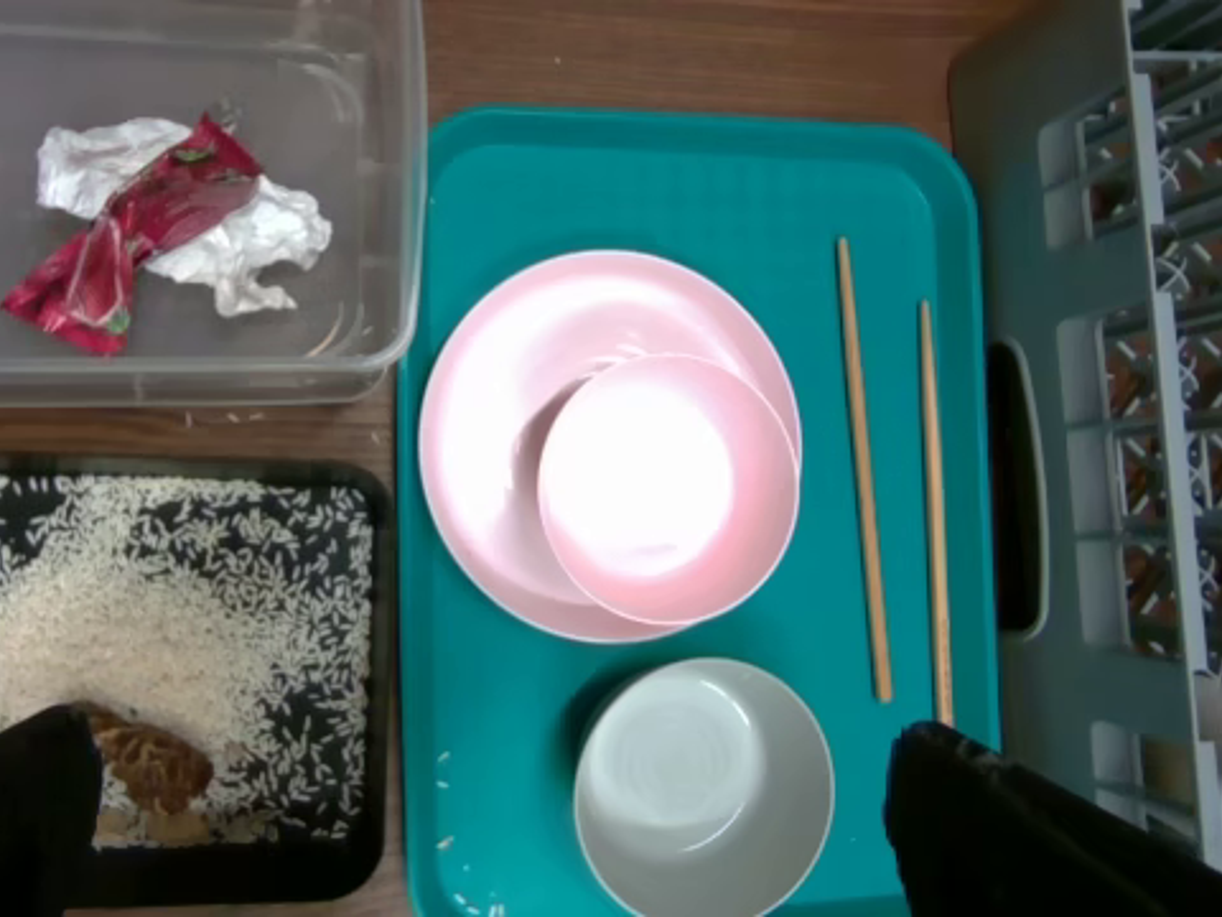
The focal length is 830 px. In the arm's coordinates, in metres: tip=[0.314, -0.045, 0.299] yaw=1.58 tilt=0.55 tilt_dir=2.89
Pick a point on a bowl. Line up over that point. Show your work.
Bowl: at (706, 765)
Where the gripper would land: (396, 576)
Offset right in the image ≈ 0.153 m
Offset up in the image ≈ -0.094 m
Image right, in the arm's axes = (cos(yaw), sin(yaw)) = (cos(1.58), sin(1.58)) = (-0.009, 1.000)
Image up, in the arm's axes = (-sin(yaw), cos(yaw)) = (-1.000, -0.009)
Move = offset right × image right + offset up × image up = 0.153 × (-0.009, 1.000) + (-0.094) × (-1.000, -0.009) = (0.093, 0.154) m
Goal = tip + move = (0.314, -0.045) + (0.093, 0.154) = (0.407, 0.109) m
Distance to move = √(0.093² + 0.154²) = 0.180 m
Lined up already (within 0.02 m)? 0.180 ≥ 0.02, so no
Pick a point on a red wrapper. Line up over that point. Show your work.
Red wrapper: at (192, 187)
Where the gripper would land: (396, 576)
Offset right in the image ≈ -0.085 m
Offset up in the image ≈ 0.155 m
Image right, in the arm's axes = (cos(yaw), sin(yaw)) = (cos(1.58), sin(1.58)) = (-0.009, 1.000)
Image up, in the arm's axes = (-sin(yaw), cos(yaw)) = (-1.000, -0.009)
Move = offset right × image right + offset up × image up = -0.085 × (-0.009, 1.000) + 0.155 × (-1.000, -0.009) = (-0.154, -0.086) m
Goal = tip + move = (0.314, -0.045) + (-0.154, -0.086) = (0.160, -0.131) m
Distance to move = √((-0.154)² + (-0.086)²) = 0.176 m
Lined up already (within 0.02 m)? 0.176 ≥ 0.02, so no
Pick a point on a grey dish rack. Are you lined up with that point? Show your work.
Grey dish rack: at (1131, 100)
Where the gripper would land: (396, 576)
Offset right in the image ≈ 0.309 m
Offset up in the image ≈ 0.209 m
Image right, in the arm's axes = (cos(yaw), sin(yaw)) = (cos(1.58), sin(1.58)) = (-0.009, 1.000)
Image up, in the arm's axes = (-sin(yaw), cos(yaw)) = (-1.000, -0.009)
Move = offset right × image right + offset up × image up = 0.309 × (-0.009, 1.000) + 0.209 × (-1.000, -0.009) = (-0.212, 0.307) m
Goal = tip + move = (0.314, -0.045) + (-0.212, 0.307) = (0.102, 0.262) m
Distance to move = √((-0.212)² + 0.307²) = 0.373 m
Lined up (within 0.02 m)? 0.373 ≥ 0.02, so no
